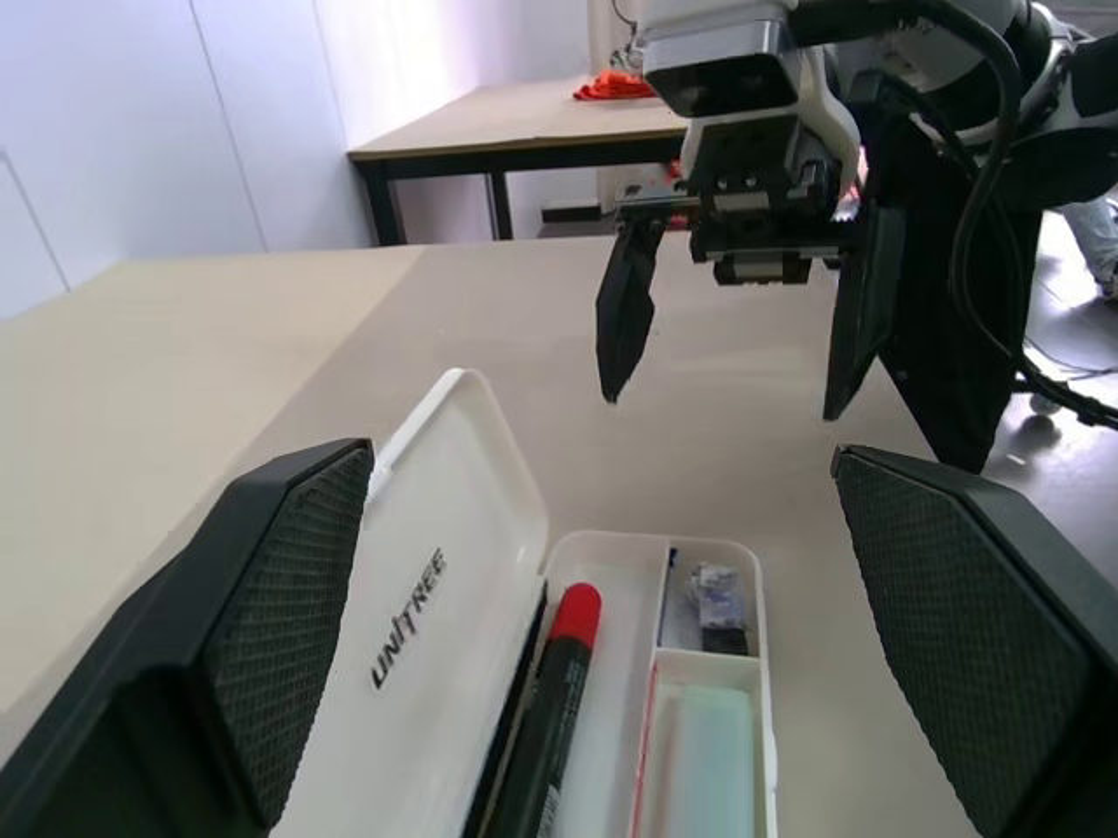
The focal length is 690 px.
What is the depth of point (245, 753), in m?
0.063
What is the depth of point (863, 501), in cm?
9.5
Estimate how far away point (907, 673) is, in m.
0.083
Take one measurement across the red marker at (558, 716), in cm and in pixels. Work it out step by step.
Physical size ≈ 1.6 cm
Edge pixels: (529, 708), (576, 721)
Size in the image = sqrt((576 - 529)^2 + (721 - 708)^2) = 49 px
